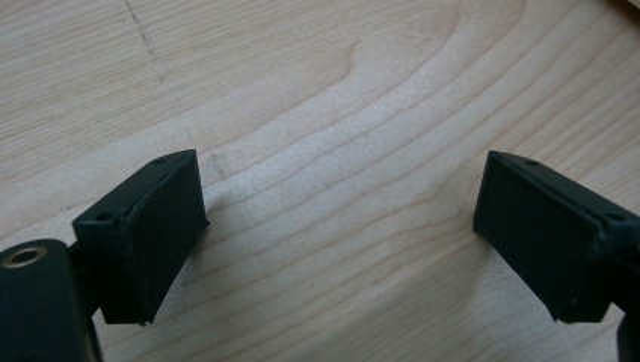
How far does the camera sit from the point at [227, 38]?
Answer: roughly 13.2 cm
Estimate the distance from the camera to the point at [569, 138].
Answer: roughly 11.8 cm
Can you tell me whether the point at [237, 30] or the point at [109, 242] is closer to the camera?
Answer: the point at [109, 242]
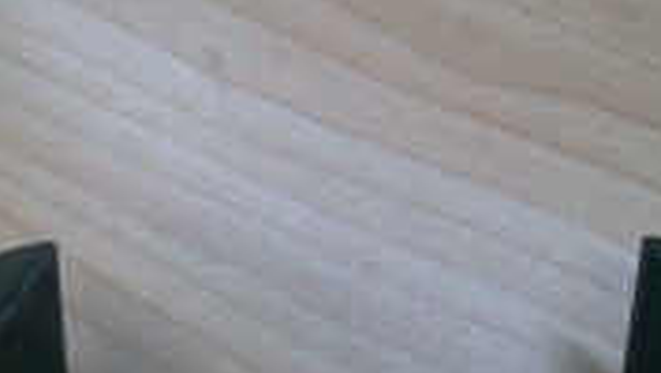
How far does the camera sit from the point at [252, 61]?
Answer: roughly 13.5 cm
Estimate the distance from the camera to the point at [293, 296].
Answer: roughly 11.2 cm
Can you tell me whether the point at [300, 39] or the point at [151, 296] is closer to the camera?
Answer: the point at [151, 296]
